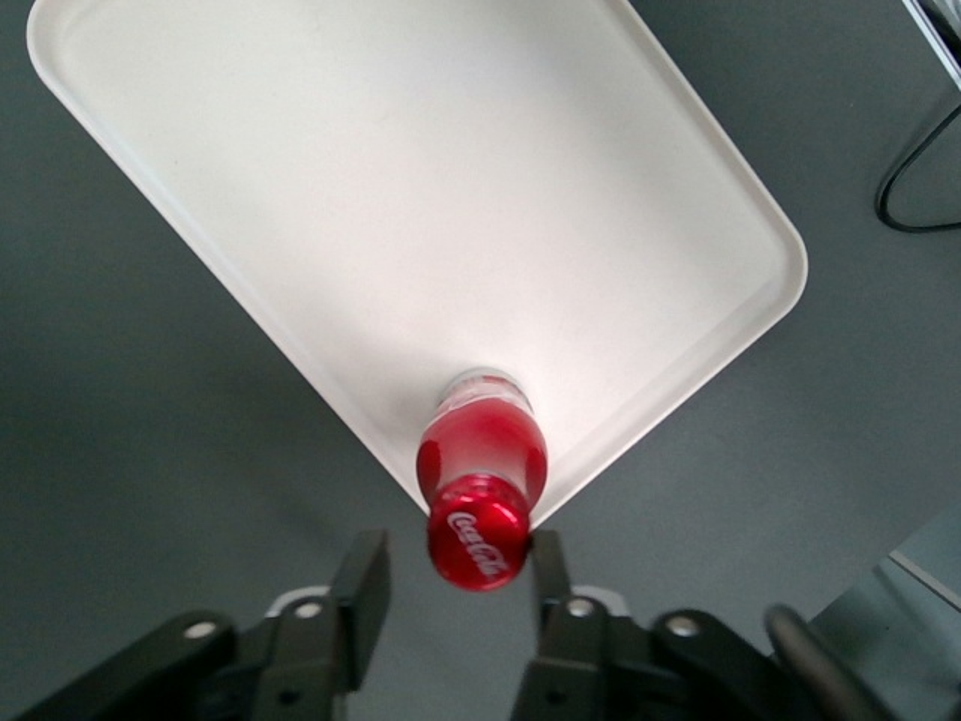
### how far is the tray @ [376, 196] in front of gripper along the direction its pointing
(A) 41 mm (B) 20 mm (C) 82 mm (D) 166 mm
(D) 166 mm

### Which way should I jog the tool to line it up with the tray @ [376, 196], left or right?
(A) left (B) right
(A) left

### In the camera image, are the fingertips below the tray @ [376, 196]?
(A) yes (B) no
(A) yes

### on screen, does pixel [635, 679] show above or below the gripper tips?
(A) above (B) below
(B) below

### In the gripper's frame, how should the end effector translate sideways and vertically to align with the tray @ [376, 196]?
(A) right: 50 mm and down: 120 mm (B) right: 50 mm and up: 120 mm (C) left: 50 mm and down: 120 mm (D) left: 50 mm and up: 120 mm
(D) left: 50 mm and up: 120 mm

